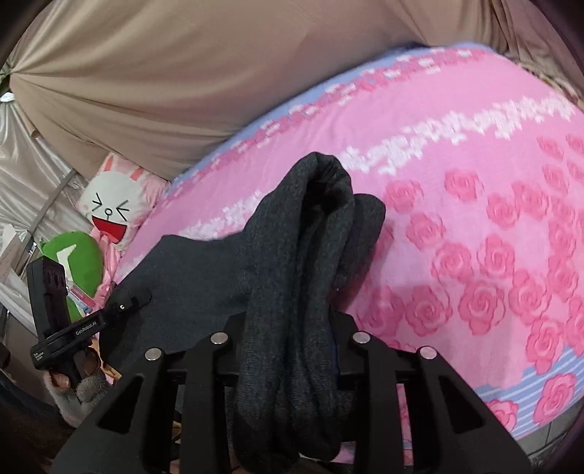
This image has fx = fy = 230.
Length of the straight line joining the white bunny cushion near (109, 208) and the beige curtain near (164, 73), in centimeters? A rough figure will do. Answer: Roughly 57 centimeters.
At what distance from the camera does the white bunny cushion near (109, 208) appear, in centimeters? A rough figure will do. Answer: Roughly 67 centimeters.
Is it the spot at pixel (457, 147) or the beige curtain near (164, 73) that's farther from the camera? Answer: My answer is the beige curtain near (164, 73).
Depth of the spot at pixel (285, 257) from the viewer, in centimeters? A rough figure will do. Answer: Somewhere near 9 centimeters.
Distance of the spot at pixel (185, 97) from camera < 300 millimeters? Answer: No.
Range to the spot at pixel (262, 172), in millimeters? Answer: Its depth is about 360 millimeters.
